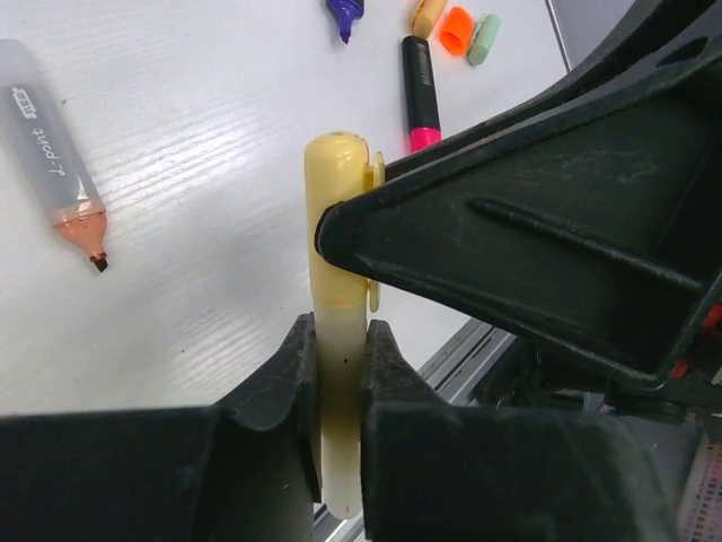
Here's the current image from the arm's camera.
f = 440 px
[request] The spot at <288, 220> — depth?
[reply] ~27.1 cm
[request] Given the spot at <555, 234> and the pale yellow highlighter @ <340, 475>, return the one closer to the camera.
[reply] the spot at <555, 234>
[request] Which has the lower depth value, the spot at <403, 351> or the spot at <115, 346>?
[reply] the spot at <115, 346>
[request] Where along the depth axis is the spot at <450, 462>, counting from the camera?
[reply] ~3.2 cm
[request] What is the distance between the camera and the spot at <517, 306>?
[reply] ~10.0 cm
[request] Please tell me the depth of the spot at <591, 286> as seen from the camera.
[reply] ~9.8 cm
